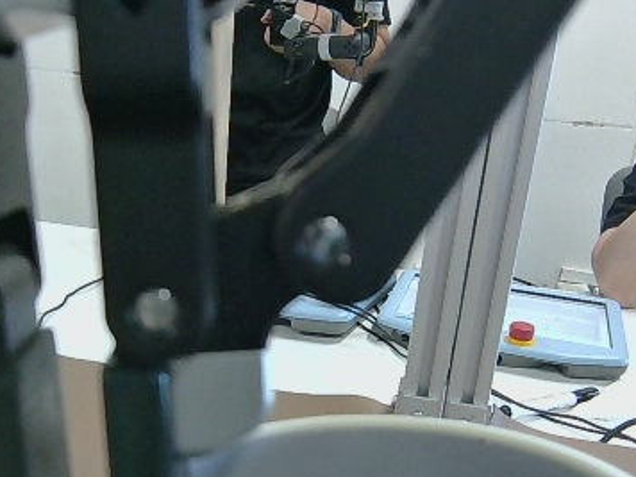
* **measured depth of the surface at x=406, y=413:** 0.597 m
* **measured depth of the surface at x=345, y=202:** 0.087 m
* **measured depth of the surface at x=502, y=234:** 0.556 m
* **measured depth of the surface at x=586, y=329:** 1.045 m
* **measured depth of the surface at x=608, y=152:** 2.405 m
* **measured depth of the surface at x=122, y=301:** 0.088 m
